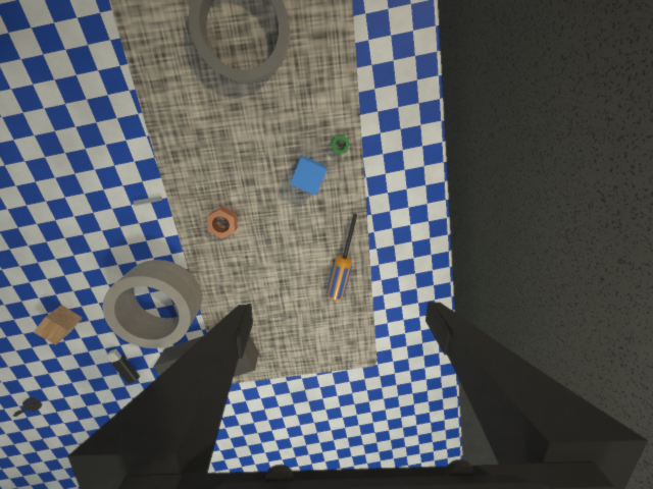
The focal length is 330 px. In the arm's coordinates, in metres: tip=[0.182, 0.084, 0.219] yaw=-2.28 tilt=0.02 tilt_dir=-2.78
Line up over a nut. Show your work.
Nut: at (346, 144)
Where the gripper would land: (320, 185)
Gap right in the picture ≈ 0.030 m
Gap up in the picture ≈ 0.049 m
Picture right, in the arm's axes = (cos(yaw), sin(yaw)) = (cos(-2.28), sin(-2.28)) = (-0.651, -0.759)
Picture up, in the arm's axes = (-sin(yaw), cos(yaw)) = (0.759, -0.651)
Move = gap right * picture right + gap up * picture up = 0.030 * (-0.651, -0.759) + 0.049 * (0.759, -0.651) = (0.018, -0.055) m
Target = tip + move = (0.182, 0.084) + (0.018, -0.055) = (0.200, 0.029) m
Length of the move = sqrt(0.018^2 + (-0.055)^2) = 0.058 m
Lined up already (within 0.02 m)? 0.058 >= 0.02, so no
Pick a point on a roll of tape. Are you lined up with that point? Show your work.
Roll of tape: at (249, 75)
Where the gripper would land: (320, 185)
Gap right in the picture ≈ -0.073 m
Gap up in the picture ≈ 0.115 m
Picture right, in the arm's axes = (cos(yaw), sin(yaw)) = (cos(-2.28), sin(-2.28)) = (-0.651, -0.759)
Picture up, in the arm's axes = (-sin(yaw), cos(yaw)) = (0.759, -0.651)
Move = gap right * picture right + gap up * picture up = -0.073 * (-0.651, -0.759) + 0.115 * (0.759, -0.651) = (0.135, -0.019) m
Target = tip + move = (0.182, 0.084) + (0.135, -0.019) = (0.317, 0.065) m
Length of the move = sqrt(0.135^2 + (-0.019)^2) = 0.136 m
Lined up (within 0.02 m)? 0.136 >= 0.02, so no
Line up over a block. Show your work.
Block: at (308, 175)
Where the gripper would land: (320, 185)
Gap right in the picture ≈ -0.014 m
Gap up in the picture ≈ 0.017 m
Picture right, in the arm's axes = (cos(yaw), sin(yaw)) = (cos(-2.28), sin(-2.28)) = (-0.651, -0.759)
Picture up, in the arm's axes = (-sin(yaw), cos(yaw)) = (0.759, -0.651)
Move = gap right * picture right + gap up * picture up = -0.014 * (-0.651, -0.759) + 0.017 * (0.759, -0.651) = (0.022, 0.000) m
Target = tip + move = (0.182, 0.084) + (0.022, 0.000) = (0.204, 0.084) m
Length of the move = sqrt(0.022^2 + 0.000^2) = 0.022 m
Lined up already (within 0.02 m)? 0.022 >= 0.02, so no
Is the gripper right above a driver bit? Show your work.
Driver bit: at (148, 200)
Where the gripper would land: (320, 185)
Gap right in the picture ≈ -0.206 m
Gap up in the picture ≈ -0.017 m
Picture right, in the arm's axes = (cos(yaw), sin(yaw)) = (cos(-2.28), sin(-2.28)) = (-0.651, -0.759)
Picture up, in the arm's axes = (-sin(yaw), cos(yaw)) = (0.759, -0.651)
Move = gap right * picture right + gap up * picture up = -0.206 * (-0.651, -0.759) + (-0.017) * (0.759, -0.651) = (0.121, 0.167) m
Target = tip + move = (0.182, 0.084) + (0.121, 0.167) = (0.303, 0.251) m
Length of the move = sqrt(0.121^2 + 0.167^2) = 0.206 m
Lined up (within 0.02 m)? 0.206 >= 0.02, so no
